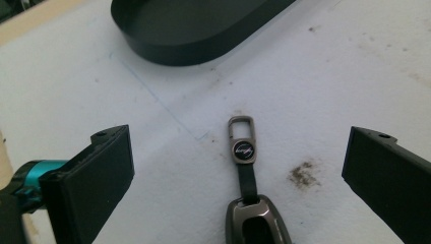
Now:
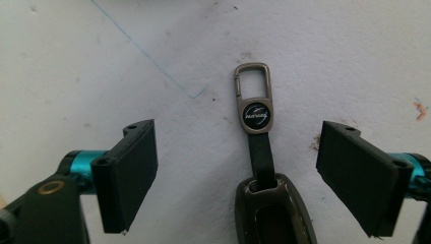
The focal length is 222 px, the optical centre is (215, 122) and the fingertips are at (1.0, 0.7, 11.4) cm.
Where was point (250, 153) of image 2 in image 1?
[239, 179]
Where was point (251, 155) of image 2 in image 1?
[240, 181]
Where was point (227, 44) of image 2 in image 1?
[224, 104]
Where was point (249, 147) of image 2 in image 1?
[238, 175]
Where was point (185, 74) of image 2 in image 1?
[193, 123]
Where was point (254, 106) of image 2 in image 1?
[242, 144]
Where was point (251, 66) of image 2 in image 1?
[241, 118]
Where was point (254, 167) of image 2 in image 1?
[242, 190]
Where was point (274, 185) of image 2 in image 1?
[257, 202]
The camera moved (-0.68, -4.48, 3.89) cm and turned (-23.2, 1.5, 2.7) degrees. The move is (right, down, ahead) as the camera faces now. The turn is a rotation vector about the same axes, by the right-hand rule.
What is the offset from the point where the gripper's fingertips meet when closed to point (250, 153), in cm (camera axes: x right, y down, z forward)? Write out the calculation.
In image 1: (239, 179)
Lens distortion: small
With the camera's turn undone = (239, 179) rotated by (23.2, -1.5, -2.7) degrees = (233, 87)
Disparity in y = 87 - 153 = -66 px
Pixels from centre = 87 - 122 = -35 px
Depth = (focal length * move down - pixels from centre * move ahead) / disparity = (222 * (-4.48) - (-35) * 3.89) / (-66) = (-994.56 - (-136.15)) / (-66) = -858.41 / (-66) = 13.0 cm
Right of the camera = (x - centre x) * depth / focal length = (250 - 215) * 13.0 / 222 = 2.0 cm
Down from the camera = (y - centre y) * depth / focal length = (153 - 122) * 13.0 / 222 = 1.8 cm
From the fingertips = (right, down, depth) - fingertips = (2.0, 1.8, 13.0) - (1.0, 0.7, 11.4) = (1.0, 1.1, 1.6) cm
Between the fingers? maybe
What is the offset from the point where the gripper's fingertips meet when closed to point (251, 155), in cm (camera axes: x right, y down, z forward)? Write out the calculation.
In image 1: (240, 181)
Lens distortion: small
With the camera's turn undone = (240, 181) rotated by (23.2, -1.5, -2.7) degrees = (234, 88)
Disparity in y = 88 - 155 = -67 px
Pixels from centre = 88 - 122 = -34 px
Depth = (focal length * move down - pixels from centre * move ahead) / disparity = (222 * (-4.48) - (-34) * 3.89) / (-67) = (-994.56 - (-132.26)) / (-67) = -862.3 / (-67) = 12.9 cm
Right of the camera = (x - centre x) * depth / focal length = (251 - 215) * 12.9 / 222 = 2.1 cm
Down from the camera = (y - centre y) * depth / focal length = (155 - 122) * 12.9 / 222 = 1.9 cm
From the fingertips = (right, down, depth) - fingertips = (2.1, 1.9, 12.9) - (1.0, 0.7, 11.4) = (1.1, 1.2, 1.5) cm
Between the fingers? maybe
